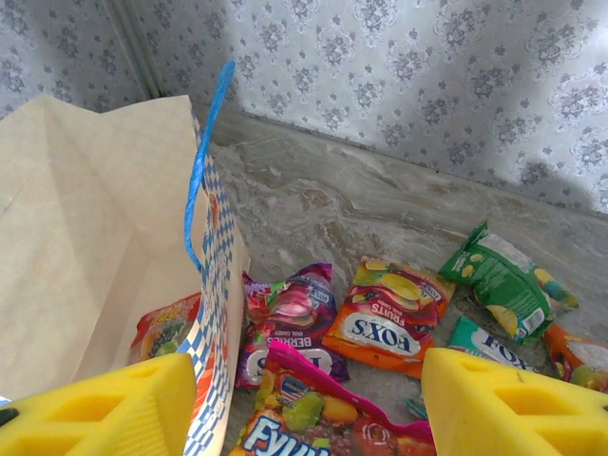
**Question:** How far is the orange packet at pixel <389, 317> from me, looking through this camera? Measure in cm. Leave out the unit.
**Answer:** 44.6

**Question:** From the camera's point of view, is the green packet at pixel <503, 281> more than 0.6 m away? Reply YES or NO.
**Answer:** NO

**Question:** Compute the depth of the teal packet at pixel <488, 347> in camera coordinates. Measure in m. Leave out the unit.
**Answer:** 0.423

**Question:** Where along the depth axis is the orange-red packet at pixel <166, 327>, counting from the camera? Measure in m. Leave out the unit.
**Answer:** 0.395

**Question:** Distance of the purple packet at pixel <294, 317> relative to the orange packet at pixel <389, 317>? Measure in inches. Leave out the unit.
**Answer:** 4.5

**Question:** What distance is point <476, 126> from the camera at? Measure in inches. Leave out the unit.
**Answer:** 22.6

